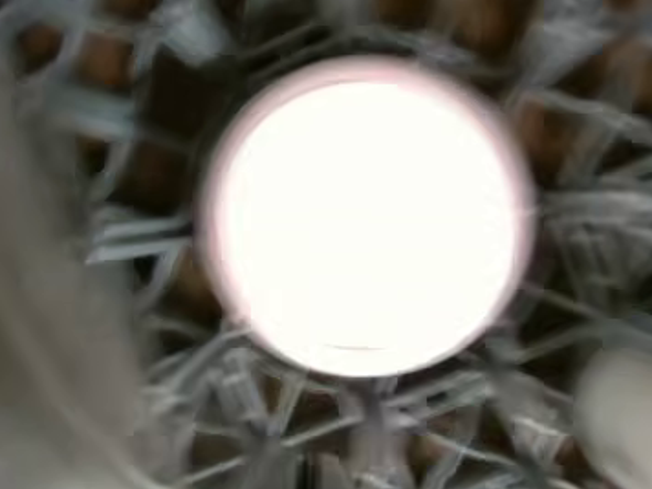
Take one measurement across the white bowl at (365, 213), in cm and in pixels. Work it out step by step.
True size ≈ 10.4 cm
Edges: (366, 57), (366, 376)
Size in pixels = 376 - 57 = 319 px
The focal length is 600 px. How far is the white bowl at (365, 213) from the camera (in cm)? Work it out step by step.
Distance = focal length × true size / size in pixels = 600 × 10.4 / 319 = 19.6 cm
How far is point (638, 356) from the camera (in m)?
0.227
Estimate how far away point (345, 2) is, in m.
0.256
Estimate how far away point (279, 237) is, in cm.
19.6
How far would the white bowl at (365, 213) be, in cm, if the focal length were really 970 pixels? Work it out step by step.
Distance = focal length × true size / size in pixels = 970 × 10.4 / 319 = 31.6 cm
